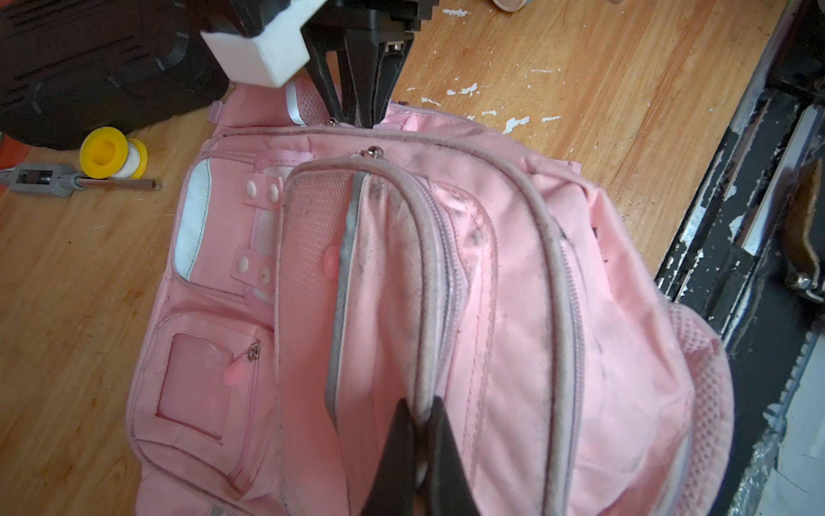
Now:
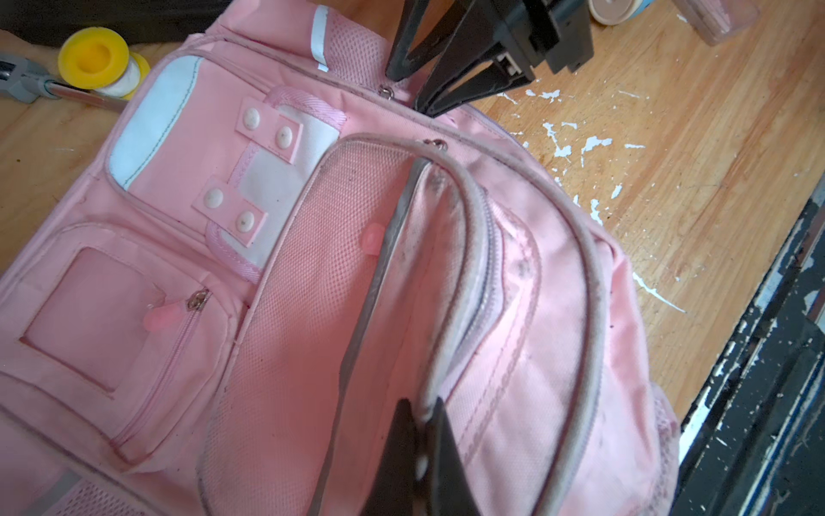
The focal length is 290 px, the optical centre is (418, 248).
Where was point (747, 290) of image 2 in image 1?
[670, 229]
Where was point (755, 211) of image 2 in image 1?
[673, 153]
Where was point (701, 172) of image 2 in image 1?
[617, 128]
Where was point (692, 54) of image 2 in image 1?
[598, 16]
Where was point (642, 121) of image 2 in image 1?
[556, 93]
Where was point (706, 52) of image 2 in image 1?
[611, 11]
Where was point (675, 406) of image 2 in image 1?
hidden
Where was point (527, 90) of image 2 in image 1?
[448, 91]
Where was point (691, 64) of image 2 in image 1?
[598, 26]
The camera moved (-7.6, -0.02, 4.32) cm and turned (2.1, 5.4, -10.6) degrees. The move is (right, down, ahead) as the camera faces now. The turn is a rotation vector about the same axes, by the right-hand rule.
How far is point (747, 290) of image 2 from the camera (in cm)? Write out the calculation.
In image 1: (670, 229)
Lens distortion: small
With the camera's turn undone = (670, 229) rotated by (-2.1, -5.4, 10.6) degrees = (624, 282)
Disparity in x = 624 - 747 = -123 px
Pixels from centre = 624 - 418 = 206 px
Depth = (focal length * move right - pixels from centre * move ahead) / disparity = (290 * (-7.6) - 206 * 4.32) / (-123) = (-2204 - 889.92) / (-123) = -3093.92 / (-123) = 25.2 cm
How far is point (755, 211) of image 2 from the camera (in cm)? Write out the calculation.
In image 1: (673, 153)
Lens distortion: small
With the camera's turn undone = (673, 153) rotated by (-2.1, -5.4, 10.6) degrees = (637, 213)
Disparity in x = 637 - 755 = -118 px
Pixels from centre = 637 - 418 = 219 px
Depth = (focal length * move right - pixels from centre * move ahead) / disparity = (290 * (-7.6) - 219 * 4.32) / (-118) = (-2204 - 946.08) / (-118) = -3150.08 / (-118) = 26.7 cm
